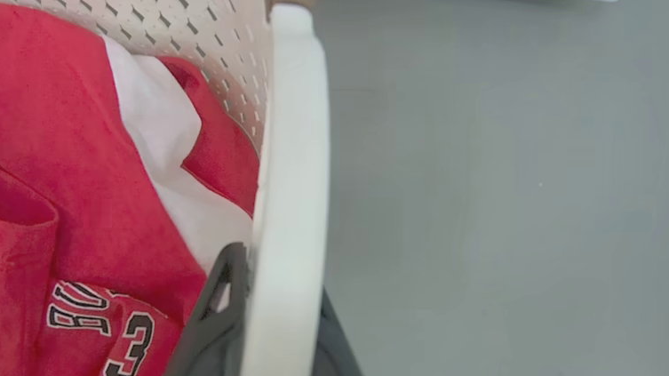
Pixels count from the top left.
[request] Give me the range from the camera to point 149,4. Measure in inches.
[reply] The depth is 6.3 in.
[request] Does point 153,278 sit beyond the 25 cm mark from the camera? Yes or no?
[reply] No.
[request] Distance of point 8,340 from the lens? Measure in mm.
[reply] About 125 mm.
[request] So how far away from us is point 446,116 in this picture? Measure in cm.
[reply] 26.2 cm from the camera.
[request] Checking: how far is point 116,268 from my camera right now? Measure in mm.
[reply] Somewhere near 137 mm.
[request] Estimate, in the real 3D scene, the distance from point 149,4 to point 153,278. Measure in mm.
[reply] Approximately 104 mm.
